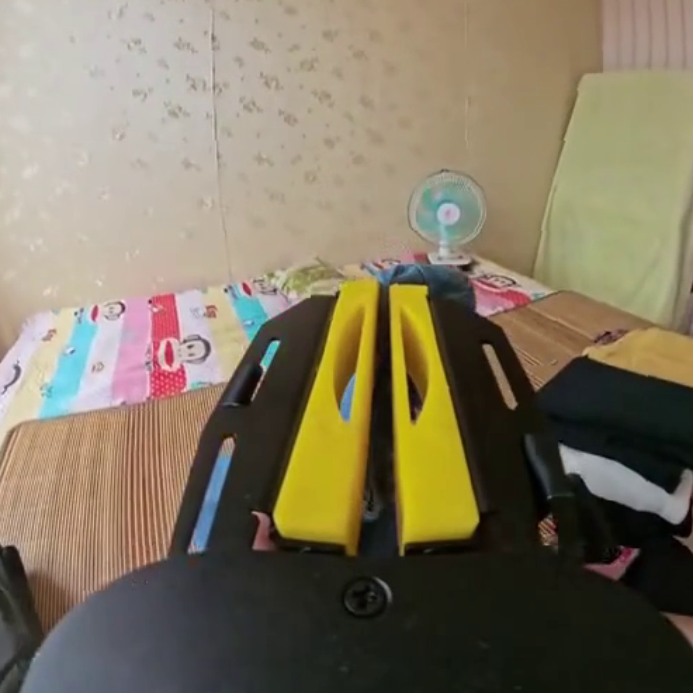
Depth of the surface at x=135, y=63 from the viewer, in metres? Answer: 1.30 meters
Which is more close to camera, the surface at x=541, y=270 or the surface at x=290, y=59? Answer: the surface at x=290, y=59
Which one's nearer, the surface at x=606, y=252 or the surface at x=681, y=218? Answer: the surface at x=681, y=218
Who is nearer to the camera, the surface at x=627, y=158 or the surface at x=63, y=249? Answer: the surface at x=63, y=249
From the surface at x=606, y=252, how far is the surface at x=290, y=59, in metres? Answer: 2.25 meters
